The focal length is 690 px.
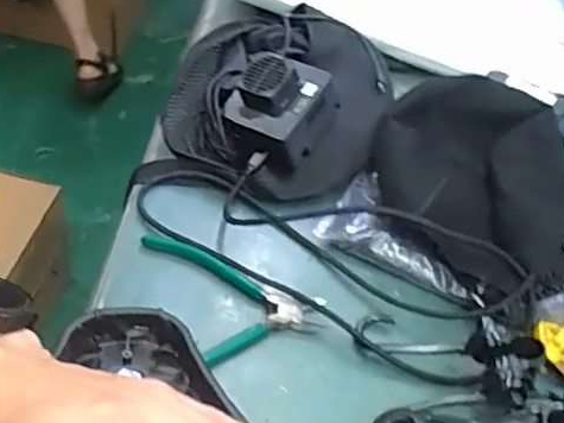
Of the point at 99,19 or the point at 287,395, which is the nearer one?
the point at 287,395

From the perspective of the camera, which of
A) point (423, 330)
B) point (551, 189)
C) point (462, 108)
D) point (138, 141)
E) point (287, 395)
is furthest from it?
point (138, 141)

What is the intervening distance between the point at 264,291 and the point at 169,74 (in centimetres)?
136.2

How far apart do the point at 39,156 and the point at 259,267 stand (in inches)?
49.48

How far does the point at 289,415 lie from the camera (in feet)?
1.48

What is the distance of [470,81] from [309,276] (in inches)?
9.94

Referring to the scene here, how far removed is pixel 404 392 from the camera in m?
0.48

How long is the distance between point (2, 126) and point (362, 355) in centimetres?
149.8

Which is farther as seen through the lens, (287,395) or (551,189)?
(551,189)

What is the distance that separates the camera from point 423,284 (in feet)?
1.82

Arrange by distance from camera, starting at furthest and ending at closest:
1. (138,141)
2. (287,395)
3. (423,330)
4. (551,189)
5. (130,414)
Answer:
(138,141) → (551,189) → (423,330) → (287,395) → (130,414)

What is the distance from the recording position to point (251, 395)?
0.46m

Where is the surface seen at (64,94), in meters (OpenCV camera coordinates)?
(-0.530, -0.283, 1.707)

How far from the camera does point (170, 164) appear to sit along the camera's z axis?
589 millimetres

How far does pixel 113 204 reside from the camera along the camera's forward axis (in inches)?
61.59

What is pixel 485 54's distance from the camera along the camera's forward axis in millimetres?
1050

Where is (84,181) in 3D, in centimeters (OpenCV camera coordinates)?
(-46.4, -6.9, 162.6)

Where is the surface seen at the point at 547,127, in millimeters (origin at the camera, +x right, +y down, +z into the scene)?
(226, -70, 593)

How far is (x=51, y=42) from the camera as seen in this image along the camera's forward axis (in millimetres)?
1708

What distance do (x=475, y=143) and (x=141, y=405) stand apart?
0.44 metres

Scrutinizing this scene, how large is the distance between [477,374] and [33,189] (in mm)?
928

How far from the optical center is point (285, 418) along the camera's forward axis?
0.45 meters
